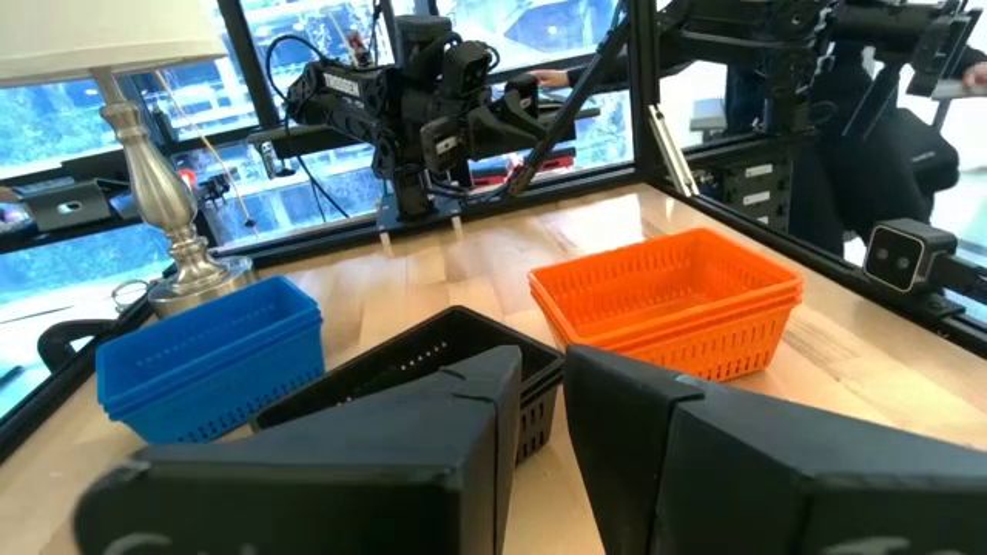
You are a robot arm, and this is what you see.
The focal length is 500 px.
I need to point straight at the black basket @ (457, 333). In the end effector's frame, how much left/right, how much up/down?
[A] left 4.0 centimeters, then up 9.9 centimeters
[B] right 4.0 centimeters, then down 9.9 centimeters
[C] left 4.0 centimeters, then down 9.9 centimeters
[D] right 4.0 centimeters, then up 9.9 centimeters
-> [C] left 4.0 centimeters, then down 9.9 centimeters
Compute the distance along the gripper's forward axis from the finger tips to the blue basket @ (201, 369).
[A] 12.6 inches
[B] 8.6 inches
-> [B] 8.6 inches
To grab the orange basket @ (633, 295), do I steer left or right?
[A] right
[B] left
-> [A] right
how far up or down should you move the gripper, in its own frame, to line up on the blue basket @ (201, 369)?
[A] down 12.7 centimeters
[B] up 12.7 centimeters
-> [A] down 12.7 centimeters
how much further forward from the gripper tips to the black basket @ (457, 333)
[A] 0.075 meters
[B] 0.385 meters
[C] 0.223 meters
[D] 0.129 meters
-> [C] 0.223 meters
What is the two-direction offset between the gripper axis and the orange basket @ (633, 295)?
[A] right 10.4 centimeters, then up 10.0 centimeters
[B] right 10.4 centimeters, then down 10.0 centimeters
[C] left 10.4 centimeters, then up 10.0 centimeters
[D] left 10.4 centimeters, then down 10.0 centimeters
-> [B] right 10.4 centimeters, then down 10.0 centimeters
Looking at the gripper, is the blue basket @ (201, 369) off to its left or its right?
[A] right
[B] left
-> [B] left
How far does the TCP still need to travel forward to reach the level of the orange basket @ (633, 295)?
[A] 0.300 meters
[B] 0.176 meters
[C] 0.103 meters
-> [A] 0.300 meters
